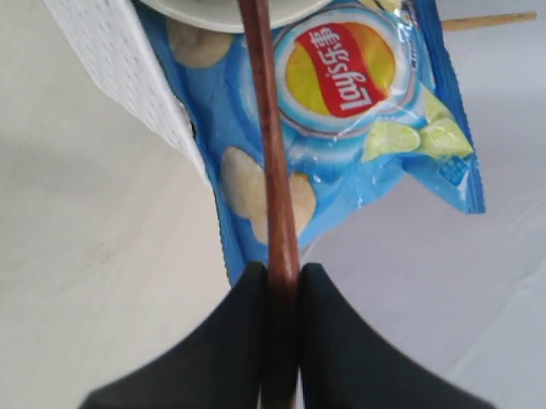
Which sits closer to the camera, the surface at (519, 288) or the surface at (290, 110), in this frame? The surface at (290, 110)
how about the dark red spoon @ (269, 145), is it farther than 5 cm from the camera Yes
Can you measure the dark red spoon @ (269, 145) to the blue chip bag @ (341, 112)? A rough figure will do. 4 cm
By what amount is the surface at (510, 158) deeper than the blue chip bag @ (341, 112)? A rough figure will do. 45 cm
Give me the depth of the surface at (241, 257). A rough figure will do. 16 cm
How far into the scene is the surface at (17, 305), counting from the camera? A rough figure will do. 23 cm
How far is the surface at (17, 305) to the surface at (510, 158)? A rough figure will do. 60 cm
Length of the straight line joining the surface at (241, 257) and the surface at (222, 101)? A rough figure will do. 6 cm
